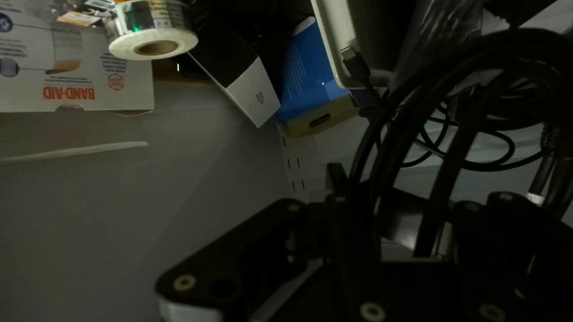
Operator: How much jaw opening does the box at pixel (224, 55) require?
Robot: 4.7 centimetres
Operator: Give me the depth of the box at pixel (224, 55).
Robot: 30.9 centimetres
